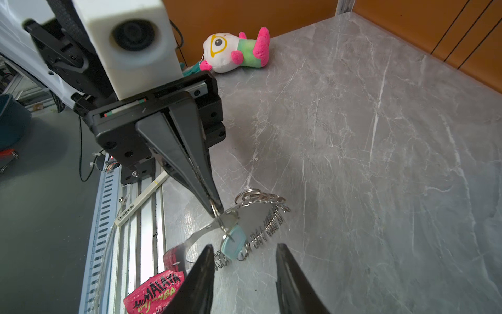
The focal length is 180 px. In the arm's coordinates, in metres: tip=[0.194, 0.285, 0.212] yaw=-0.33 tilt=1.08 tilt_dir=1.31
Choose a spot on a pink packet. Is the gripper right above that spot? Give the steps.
Pink packet: pixel (150, 298)
Going straight down, the gripper lands at: (263, 274)
Error right in the picture ≈ -0.163 m
Error up in the picture ≈ -0.026 m
Picture right, in the arm's axes = (cos(yaw), sin(yaw)) = (cos(-0.33), sin(-0.33)) = (0.946, -0.324)
Picture up, in the arm's axes = (-sin(yaw), cos(yaw)) = (0.324, 0.946)
Move = error right × picture right + error up × picture up = -0.163 × (0.946, -0.324) + (-0.026) × (0.324, 0.946) = (-0.163, 0.028) m
New position = tip + move = (0.194, 0.285) + (-0.163, 0.028) = (0.031, 0.313) m
Length of the move = √((-0.163)² + 0.028²) = 0.165 m
Lined up (within 0.02 m)? 0.165 ≥ 0.02, so no
